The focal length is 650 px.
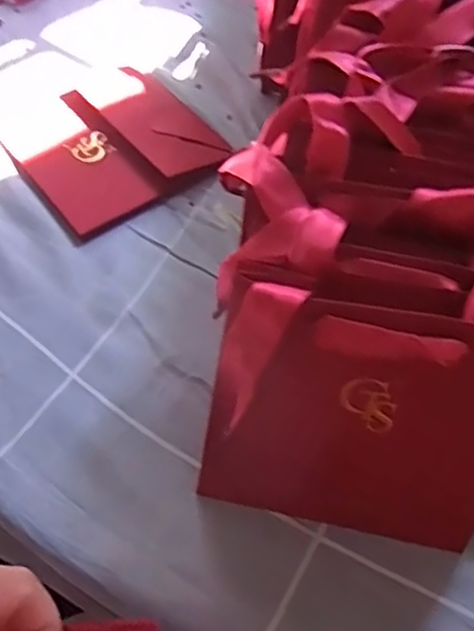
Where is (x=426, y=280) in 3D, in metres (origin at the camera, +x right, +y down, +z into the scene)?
(0.084, -0.015, 0.292)

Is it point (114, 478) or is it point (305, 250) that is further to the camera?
point (114, 478)

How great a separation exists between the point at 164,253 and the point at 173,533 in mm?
186

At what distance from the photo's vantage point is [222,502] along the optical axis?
0.345m

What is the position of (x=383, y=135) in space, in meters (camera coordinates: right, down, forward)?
(0.069, -0.085, 0.309)

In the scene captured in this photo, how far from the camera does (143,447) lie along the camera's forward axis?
35.9cm

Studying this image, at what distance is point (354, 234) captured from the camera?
30.6 centimetres

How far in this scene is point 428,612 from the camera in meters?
0.324

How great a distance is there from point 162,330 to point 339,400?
0.147 meters

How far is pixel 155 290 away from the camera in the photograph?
42.1 cm

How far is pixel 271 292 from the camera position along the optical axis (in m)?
0.260

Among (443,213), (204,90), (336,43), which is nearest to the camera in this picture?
(443,213)

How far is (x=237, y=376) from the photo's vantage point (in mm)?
276

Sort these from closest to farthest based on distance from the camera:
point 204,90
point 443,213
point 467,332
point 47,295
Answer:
point 467,332 < point 443,213 < point 47,295 < point 204,90

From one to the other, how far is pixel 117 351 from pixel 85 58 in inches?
12.73

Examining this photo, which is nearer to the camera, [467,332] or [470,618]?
[467,332]

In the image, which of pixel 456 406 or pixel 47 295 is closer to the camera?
pixel 456 406

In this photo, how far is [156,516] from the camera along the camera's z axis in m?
0.337

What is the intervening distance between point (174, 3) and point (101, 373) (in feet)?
1.329

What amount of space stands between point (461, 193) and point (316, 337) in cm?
9.4

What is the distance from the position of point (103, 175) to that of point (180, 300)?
0.125 m

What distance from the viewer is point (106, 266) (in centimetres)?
43.1

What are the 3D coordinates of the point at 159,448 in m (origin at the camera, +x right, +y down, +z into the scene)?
(-0.042, 0.073, 0.358)
